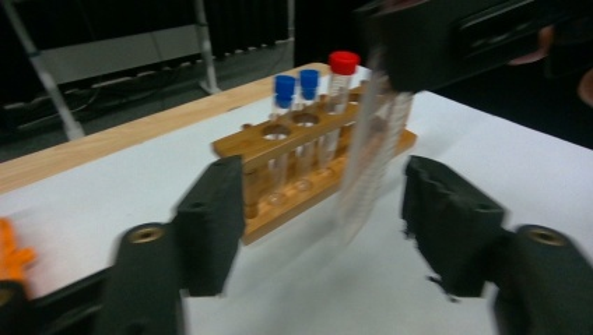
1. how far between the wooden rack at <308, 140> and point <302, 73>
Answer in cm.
5.0
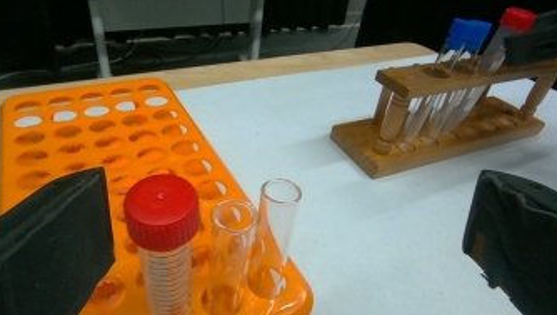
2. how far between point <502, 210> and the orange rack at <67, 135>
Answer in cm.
25.1
